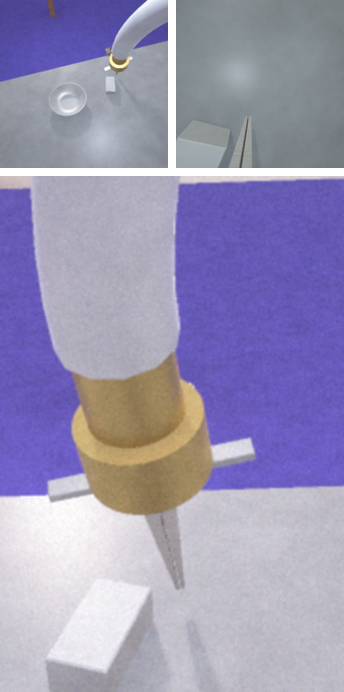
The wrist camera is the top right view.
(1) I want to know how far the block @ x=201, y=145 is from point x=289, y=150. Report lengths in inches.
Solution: 4.2 in
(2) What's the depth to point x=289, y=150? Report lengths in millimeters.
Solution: 130 mm
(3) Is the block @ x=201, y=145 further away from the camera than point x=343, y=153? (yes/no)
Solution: no
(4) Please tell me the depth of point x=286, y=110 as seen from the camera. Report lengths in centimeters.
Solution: 11.7 cm
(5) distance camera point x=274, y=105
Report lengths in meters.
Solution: 0.113 m
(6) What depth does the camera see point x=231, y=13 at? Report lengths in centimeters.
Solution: 8.8 cm
